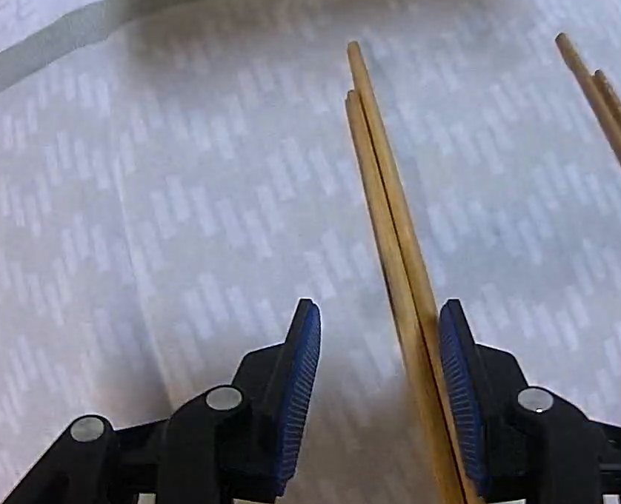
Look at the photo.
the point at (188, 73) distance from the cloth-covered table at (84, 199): 6.0 cm
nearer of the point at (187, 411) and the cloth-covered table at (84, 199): the point at (187, 411)
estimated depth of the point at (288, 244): 14.7 cm
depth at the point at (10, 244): 15.2 cm
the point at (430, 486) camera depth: 13.7 cm
